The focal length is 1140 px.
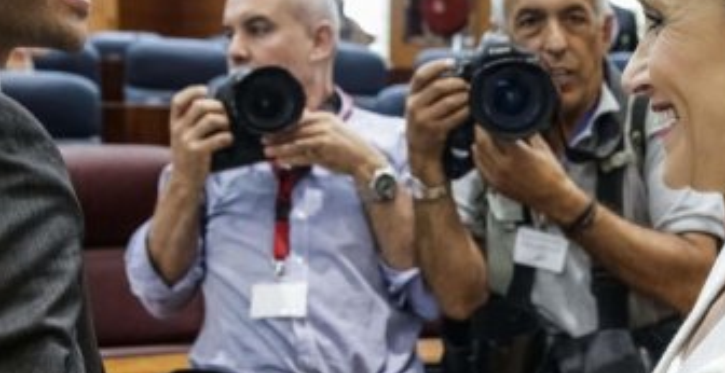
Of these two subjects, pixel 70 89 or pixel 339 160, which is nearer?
pixel 339 160

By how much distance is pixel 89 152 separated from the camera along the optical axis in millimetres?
2691

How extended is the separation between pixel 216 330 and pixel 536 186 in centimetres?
57

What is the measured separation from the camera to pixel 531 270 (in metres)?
1.68

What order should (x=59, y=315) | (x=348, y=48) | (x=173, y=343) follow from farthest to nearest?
1. (x=348, y=48)
2. (x=173, y=343)
3. (x=59, y=315)

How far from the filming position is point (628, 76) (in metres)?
1.06

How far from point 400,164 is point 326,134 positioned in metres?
0.17

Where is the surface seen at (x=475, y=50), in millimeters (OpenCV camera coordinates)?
(167, -200, 1667)

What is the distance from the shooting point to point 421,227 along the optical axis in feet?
5.51

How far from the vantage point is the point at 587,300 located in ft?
5.42

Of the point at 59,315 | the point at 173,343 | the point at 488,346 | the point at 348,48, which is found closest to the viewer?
the point at 59,315

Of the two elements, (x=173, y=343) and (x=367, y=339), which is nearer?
(x=367, y=339)

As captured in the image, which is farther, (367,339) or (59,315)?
(367,339)

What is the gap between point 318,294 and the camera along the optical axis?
1770 mm

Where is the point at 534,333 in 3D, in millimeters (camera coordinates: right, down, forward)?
(246, 210, 1626)

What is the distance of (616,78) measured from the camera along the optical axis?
177 cm

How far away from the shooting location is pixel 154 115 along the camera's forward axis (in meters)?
3.45

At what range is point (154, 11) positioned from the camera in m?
9.92

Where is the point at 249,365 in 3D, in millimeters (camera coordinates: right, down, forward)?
(-174, 275, 1758)

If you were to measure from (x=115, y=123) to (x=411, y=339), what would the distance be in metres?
1.92

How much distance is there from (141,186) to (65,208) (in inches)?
74.7

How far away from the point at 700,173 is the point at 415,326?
0.95m

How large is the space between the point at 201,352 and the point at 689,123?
109cm
